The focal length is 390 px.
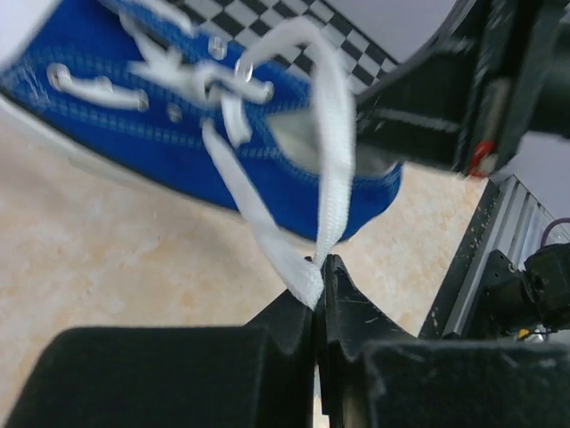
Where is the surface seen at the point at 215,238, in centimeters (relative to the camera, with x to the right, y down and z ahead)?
(-6.5, 2.3, 37.3)

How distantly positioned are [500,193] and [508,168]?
0.208 ft

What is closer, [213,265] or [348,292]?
[348,292]

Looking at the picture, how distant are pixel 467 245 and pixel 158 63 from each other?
0.494 metres

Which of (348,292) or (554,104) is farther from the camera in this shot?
(554,104)

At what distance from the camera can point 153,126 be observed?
7.89 inches

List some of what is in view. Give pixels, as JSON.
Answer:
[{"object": "white laces", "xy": [332, 160]}]

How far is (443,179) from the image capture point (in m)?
0.584

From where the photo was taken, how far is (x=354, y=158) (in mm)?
219

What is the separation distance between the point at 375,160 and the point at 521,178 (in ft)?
2.009

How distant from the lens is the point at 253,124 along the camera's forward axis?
203 mm

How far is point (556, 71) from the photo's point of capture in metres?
0.164

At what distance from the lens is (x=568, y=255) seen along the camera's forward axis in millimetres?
387

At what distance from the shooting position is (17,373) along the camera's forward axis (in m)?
0.269

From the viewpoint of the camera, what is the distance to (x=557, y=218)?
0.681 m

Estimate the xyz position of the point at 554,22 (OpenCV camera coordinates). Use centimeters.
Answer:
(11.2, -8.0, 14.8)

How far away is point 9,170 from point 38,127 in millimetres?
162

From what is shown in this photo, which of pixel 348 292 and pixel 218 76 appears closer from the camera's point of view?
pixel 348 292
